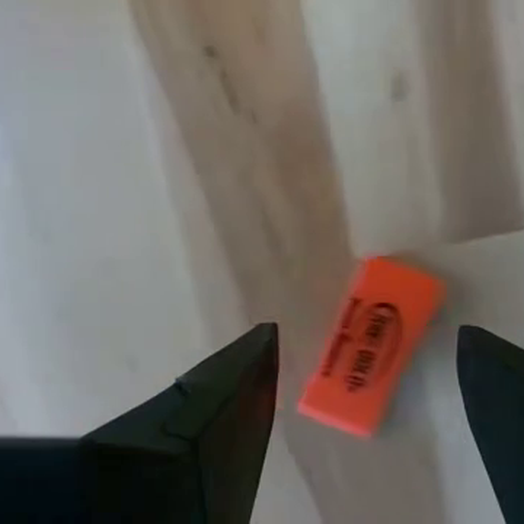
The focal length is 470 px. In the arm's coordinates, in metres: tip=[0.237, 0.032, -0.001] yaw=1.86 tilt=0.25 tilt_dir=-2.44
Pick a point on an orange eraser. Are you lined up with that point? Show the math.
Orange eraser: pixel (371, 347)
Spot straight below the gripper: (378, 337)
Offset right in the image ≈ -0.002 m
Offset up in the image ≈ -0.003 m
Image right, in the arm's axes = (cos(yaw), sin(yaw)) = (cos(1.86), sin(1.86)) = (-0.285, 0.958)
Image up, in the arm's axes = (-sin(yaw), cos(yaw)) = (-0.958, -0.285)
Move = offset right × image right + offset up × image up = -0.002 × (-0.285, 0.958) + (-0.003) × (-0.958, -0.285) = (0.003, -0.001) m
Goal = tip + move = (0.237, 0.032) + (0.003, -0.001) = (0.240, 0.031) m
Length of the move = √(0.003² + (-0.001)²) = 0.003 m
Lined up (within 0.02 m)? 0.003 < 0.02, so yes
